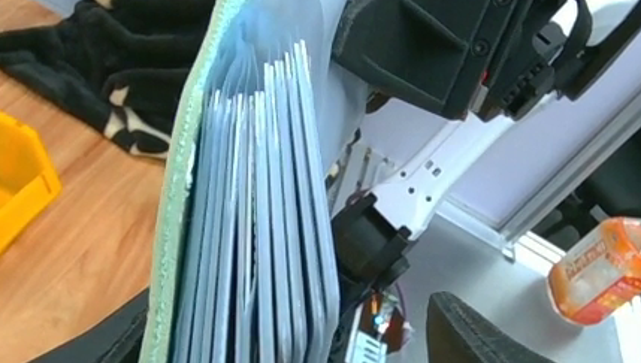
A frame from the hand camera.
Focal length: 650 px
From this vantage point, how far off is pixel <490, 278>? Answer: Close to 92.0 centimeters.
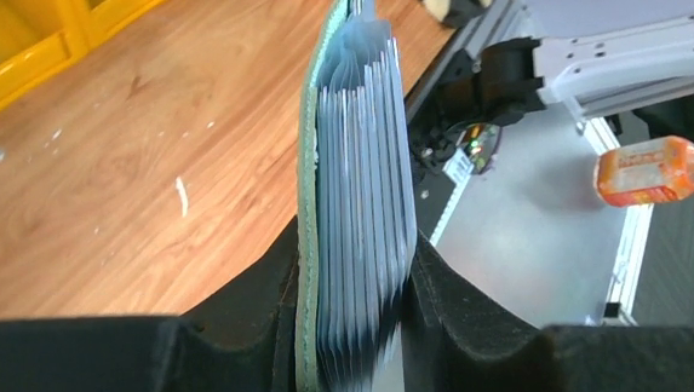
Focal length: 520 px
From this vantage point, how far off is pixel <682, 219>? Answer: Close to 342.6 centimeters.
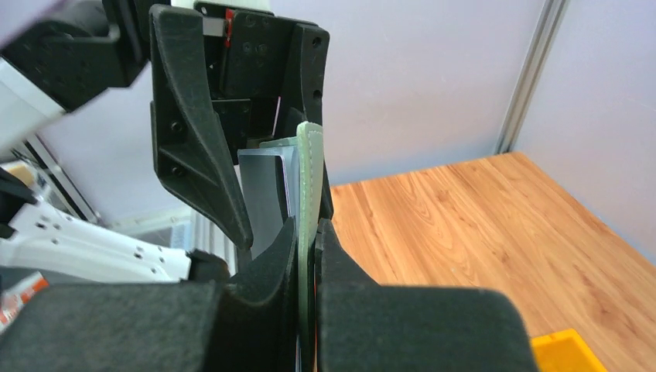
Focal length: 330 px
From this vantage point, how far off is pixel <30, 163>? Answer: Close to 59.6 centimeters.
